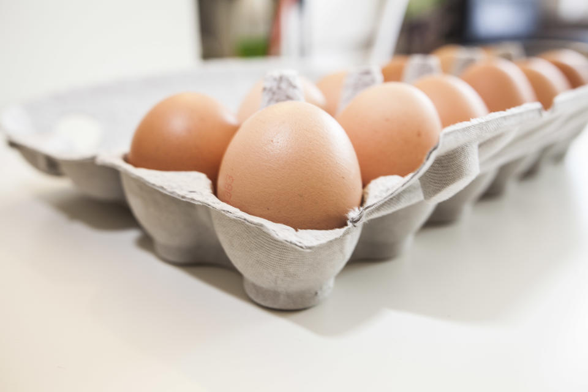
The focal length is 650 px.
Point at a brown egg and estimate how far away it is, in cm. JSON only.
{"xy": [291, 168], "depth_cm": 19.9}
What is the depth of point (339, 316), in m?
0.215
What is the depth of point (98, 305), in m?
0.221
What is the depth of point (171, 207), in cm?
23.3
